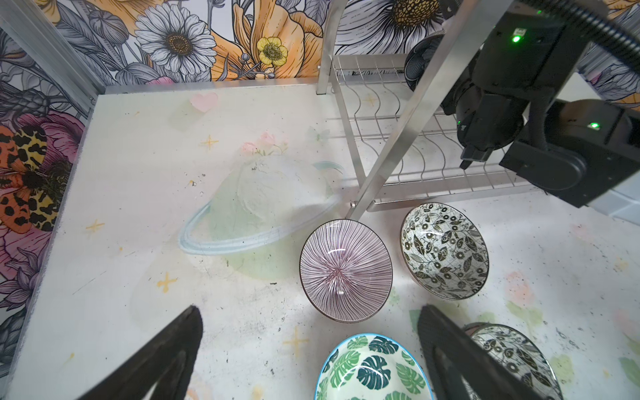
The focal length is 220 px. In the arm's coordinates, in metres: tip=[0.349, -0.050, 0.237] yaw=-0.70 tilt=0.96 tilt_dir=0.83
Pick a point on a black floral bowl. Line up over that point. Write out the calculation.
Black floral bowl: at (445, 256)
Going straight down, the gripper lands at: (298, 321)
Gap right in the image ≈ 0.215 m
Gap up in the image ≈ 0.078 m
Image right, in the arm's axes = (cos(yaw), sin(yaw)) = (cos(-0.70), sin(-0.70)) = (0.765, -0.644)
Image up, in the arm's axes = (-sin(yaw), cos(yaw)) = (0.644, 0.765)
Move = gap right × image right + gap up × image up = 0.215 × (0.765, -0.644) + 0.078 × (0.644, 0.765) = (0.215, -0.079) m
Goal = tip + move = (0.349, -0.050) + (0.215, -0.079) = (0.564, -0.129) m
Distance to move = √(0.215² + (-0.079)²) = 0.229 m
Lined up before the move (within 0.02 m)? 0.229 ≥ 0.02, so no
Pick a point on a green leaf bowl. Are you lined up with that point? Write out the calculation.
Green leaf bowl: at (370, 368)
Going straight down, the gripper lands at: (298, 321)
Gap right in the image ≈ 0.086 m
Gap up in the image ≈ -0.048 m
Image right, in the arm's axes = (cos(yaw), sin(yaw)) = (cos(-0.70), sin(-0.70)) = (0.765, -0.644)
Image up, in the arm's axes = (-sin(yaw), cos(yaw)) = (0.644, 0.765)
Move = gap right × image right + gap up × image up = 0.086 × (0.765, -0.644) + (-0.048) × (0.644, 0.765) = (0.035, -0.092) m
Goal = tip + move = (0.349, -0.050) + (0.035, -0.092) = (0.384, -0.142) m
Distance to move = √(0.035² + (-0.092)²) = 0.098 m
Lined up (within 0.02 m)? 0.098 ≥ 0.02, so no
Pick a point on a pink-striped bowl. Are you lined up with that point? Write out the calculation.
Pink-striped bowl: at (345, 260)
Going straight down, the gripper lands at: (298, 321)
Gap right in the image ≈ 0.064 m
Gap up in the image ≈ 0.071 m
Image right, in the arm's axes = (cos(yaw), sin(yaw)) = (cos(-0.70), sin(-0.70)) = (0.765, -0.644)
Image up, in the arm's axes = (-sin(yaw), cos(yaw)) = (0.644, 0.765)
Move = gap right × image right + gap up × image up = 0.064 × (0.765, -0.644) + 0.071 × (0.644, 0.765) = (0.095, 0.013) m
Goal = tip + move = (0.349, -0.050) + (0.095, 0.013) = (0.444, -0.037) m
Distance to move = √(0.095² + 0.013²) = 0.096 m
Lined up (within 0.02 m)? 0.096 ≥ 0.02, so no
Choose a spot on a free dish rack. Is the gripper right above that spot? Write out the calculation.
Free dish rack: at (405, 149)
Going straight down, the gripper lands at: (298, 321)
Gap right in the image ≈ 0.090 m
Gap up in the image ≈ 0.129 m
Image right, in the arm's axes = (cos(yaw), sin(yaw)) = (cos(-0.70), sin(-0.70)) = (0.765, -0.644)
Image up, in the arm's axes = (-sin(yaw), cos(yaw)) = (0.644, 0.765)
Move = gap right × image right + gap up × image up = 0.090 × (0.765, -0.644) + 0.129 × (0.644, 0.765) = (0.152, 0.041) m
Goal = tip + move = (0.349, -0.050) + (0.152, 0.041) = (0.501, -0.009) m
Distance to move = √(0.152² + 0.041²) = 0.157 m
Lined up (within 0.02 m)? 0.157 ≥ 0.02, so no
